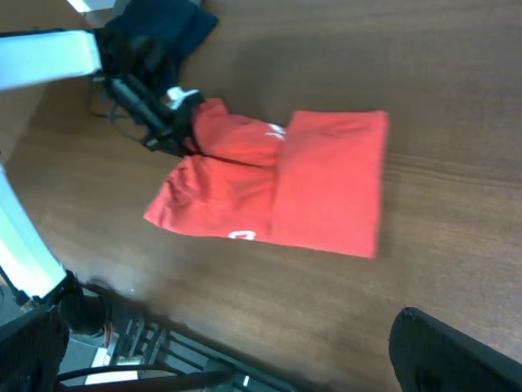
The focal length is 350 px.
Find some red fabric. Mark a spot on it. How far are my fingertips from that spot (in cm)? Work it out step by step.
Where the fingertips would meet: pixel (225, 324), depth ≈ 9.5 cm
Red fabric: pixel (278, 186), depth ≈ 55.5 cm
Forward = object depth − fingertip depth = 55.5 − 9.5 = 46.0 cm
Right of the fingertips ≈ 8.3 cm
Down from the fingertips ≈ -4.8 cm
Straight-line distance = √(forward² + right² + down²) = √(46.0² + 8.3² + (-4.8)²) = 47.0 cm
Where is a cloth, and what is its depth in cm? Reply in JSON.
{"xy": [170, 20], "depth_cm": 82.1}
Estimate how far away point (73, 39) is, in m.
0.471
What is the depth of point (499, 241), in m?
0.435
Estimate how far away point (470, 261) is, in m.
0.439
